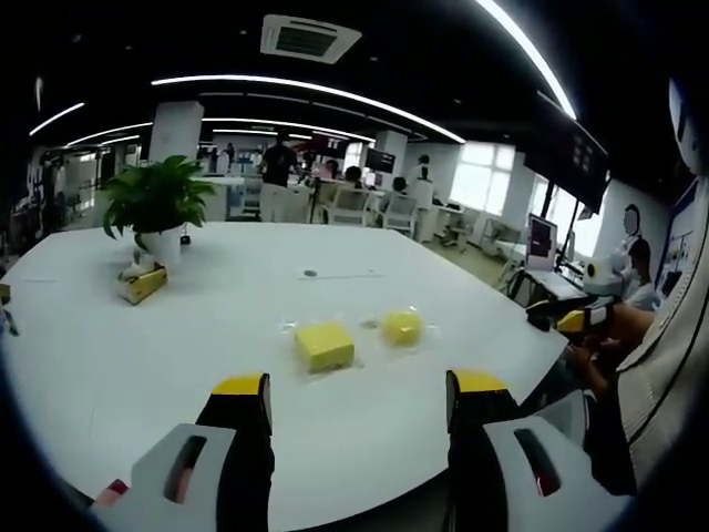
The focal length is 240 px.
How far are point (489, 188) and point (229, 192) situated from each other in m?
5.334

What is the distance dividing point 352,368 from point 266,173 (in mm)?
2848

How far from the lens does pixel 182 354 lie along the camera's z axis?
30.3cm

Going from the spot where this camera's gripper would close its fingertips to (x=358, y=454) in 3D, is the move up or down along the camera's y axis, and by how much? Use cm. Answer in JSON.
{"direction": "down", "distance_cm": 19.4}

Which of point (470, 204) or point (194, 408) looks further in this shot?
point (470, 204)

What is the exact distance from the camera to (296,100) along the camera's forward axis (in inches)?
173.68

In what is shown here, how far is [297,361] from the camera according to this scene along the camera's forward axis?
372mm

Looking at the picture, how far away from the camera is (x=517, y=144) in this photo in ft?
12.903

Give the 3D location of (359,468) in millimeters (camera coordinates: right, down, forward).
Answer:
(1, 252, 213)

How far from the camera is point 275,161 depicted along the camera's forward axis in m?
2.553

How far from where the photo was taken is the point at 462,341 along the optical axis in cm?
50.3

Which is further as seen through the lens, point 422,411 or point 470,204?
point 470,204

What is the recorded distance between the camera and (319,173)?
347.4 cm

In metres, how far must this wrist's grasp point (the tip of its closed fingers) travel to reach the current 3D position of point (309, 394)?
0.250

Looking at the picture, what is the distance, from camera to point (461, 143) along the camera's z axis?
526.7 centimetres

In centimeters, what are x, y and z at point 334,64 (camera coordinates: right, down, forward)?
(-39.9, -323.4, 273.8)

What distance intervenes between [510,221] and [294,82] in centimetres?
516.4

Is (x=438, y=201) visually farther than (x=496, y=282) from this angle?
Yes

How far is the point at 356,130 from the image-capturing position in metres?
6.508

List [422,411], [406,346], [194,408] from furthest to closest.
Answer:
[406,346], [422,411], [194,408]

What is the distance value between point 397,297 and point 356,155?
678.0cm

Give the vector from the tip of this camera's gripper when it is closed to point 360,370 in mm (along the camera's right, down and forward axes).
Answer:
(6, 132, 258)

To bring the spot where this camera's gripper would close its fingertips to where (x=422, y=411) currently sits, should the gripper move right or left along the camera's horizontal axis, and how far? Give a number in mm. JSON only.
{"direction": "right", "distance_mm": 104}

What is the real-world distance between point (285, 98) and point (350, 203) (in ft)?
12.444

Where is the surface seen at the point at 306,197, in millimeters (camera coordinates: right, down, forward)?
(-763, -991, 3266)

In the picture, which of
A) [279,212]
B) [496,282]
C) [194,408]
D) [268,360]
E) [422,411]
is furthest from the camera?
[496,282]

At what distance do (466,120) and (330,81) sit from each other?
2.855 meters
